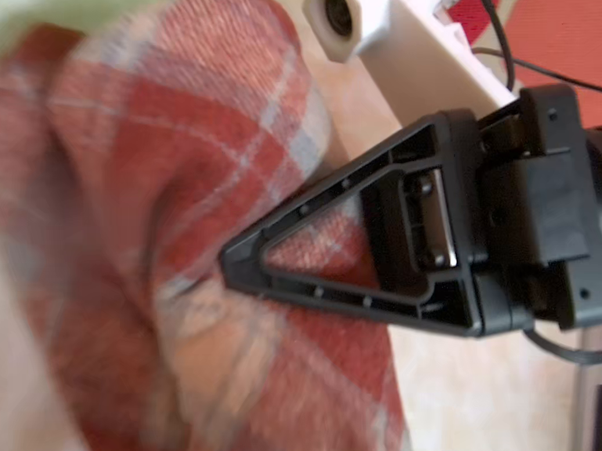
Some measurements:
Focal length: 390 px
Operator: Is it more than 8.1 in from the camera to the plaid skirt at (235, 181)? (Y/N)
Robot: N.
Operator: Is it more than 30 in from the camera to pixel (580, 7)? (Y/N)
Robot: N.
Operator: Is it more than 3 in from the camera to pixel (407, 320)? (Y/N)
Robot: Y.
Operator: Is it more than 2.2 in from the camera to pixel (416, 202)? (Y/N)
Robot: Y.
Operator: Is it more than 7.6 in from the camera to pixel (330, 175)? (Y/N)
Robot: N.
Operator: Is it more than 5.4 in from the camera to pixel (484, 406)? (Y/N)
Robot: Y.
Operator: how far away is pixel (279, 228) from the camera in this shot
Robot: ~4.8 in.
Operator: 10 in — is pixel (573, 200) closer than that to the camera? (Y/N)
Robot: Y.
